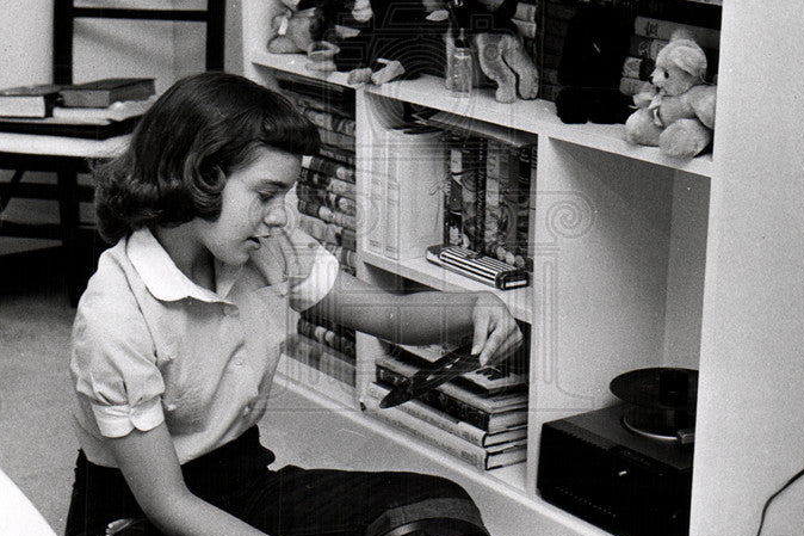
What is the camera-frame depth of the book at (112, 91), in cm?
249.6
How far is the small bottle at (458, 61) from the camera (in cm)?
203.1
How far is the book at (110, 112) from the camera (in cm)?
246.9
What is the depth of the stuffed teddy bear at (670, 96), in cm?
170.6
